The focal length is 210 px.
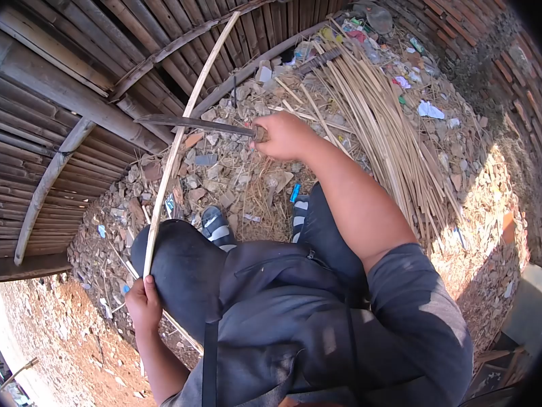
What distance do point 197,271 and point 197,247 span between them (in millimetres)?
54

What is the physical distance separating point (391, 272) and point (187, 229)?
38.6cm

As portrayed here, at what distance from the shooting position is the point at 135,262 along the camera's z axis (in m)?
0.37

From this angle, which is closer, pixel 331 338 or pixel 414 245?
pixel 331 338

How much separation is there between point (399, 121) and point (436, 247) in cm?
57.1

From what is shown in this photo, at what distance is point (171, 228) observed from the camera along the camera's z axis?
384 mm

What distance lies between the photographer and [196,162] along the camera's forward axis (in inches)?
29.82

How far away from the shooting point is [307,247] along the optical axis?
0.39 metres

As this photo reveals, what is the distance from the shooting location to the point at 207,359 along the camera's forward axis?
20.2 cm

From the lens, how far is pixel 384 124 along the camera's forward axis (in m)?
0.71

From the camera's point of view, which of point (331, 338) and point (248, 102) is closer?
point (331, 338)

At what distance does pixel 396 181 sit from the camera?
2.325 feet

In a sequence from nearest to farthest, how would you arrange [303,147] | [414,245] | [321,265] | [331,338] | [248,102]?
[331,338], [414,245], [303,147], [321,265], [248,102]

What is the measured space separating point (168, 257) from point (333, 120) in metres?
0.74

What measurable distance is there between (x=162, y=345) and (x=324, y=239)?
410 millimetres

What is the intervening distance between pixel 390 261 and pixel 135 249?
0.47 meters

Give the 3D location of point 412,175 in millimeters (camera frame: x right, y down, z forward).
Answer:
(561, -107, 679)

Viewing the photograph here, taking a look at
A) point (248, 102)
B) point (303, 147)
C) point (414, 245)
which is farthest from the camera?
point (248, 102)

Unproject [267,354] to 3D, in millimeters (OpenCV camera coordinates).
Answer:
(-1, 199, 223)

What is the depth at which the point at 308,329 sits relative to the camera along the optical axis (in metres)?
0.24

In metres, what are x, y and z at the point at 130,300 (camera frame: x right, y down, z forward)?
(-0.271, 0.193, 0.307)

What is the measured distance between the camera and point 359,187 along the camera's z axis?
11.44 inches
